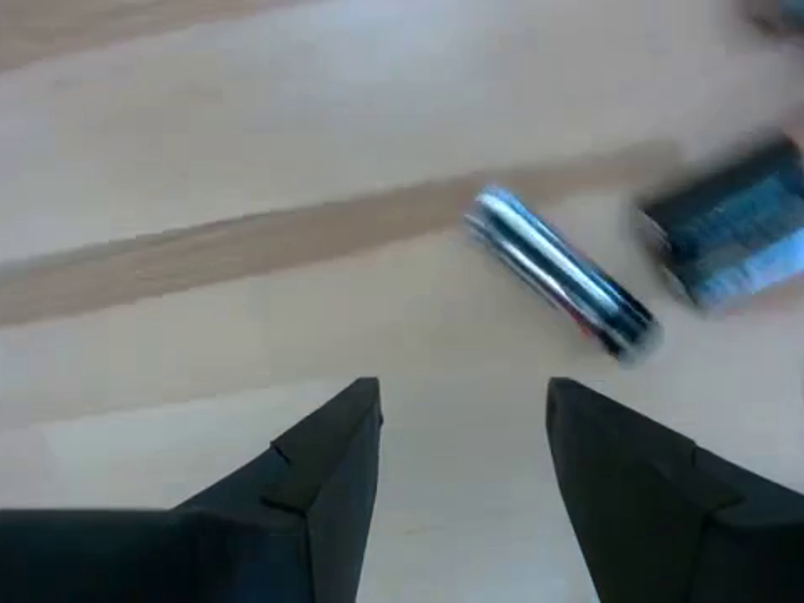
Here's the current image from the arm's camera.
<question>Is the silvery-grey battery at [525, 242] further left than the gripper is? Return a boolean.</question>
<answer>False</answer>
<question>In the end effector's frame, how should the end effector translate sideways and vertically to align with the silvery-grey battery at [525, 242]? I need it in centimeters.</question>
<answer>1.8 centimeters to the right / 2.6 centimeters up.</answer>
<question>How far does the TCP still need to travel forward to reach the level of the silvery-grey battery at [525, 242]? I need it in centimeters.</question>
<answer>Approx. 3.1 centimeters.</answer>
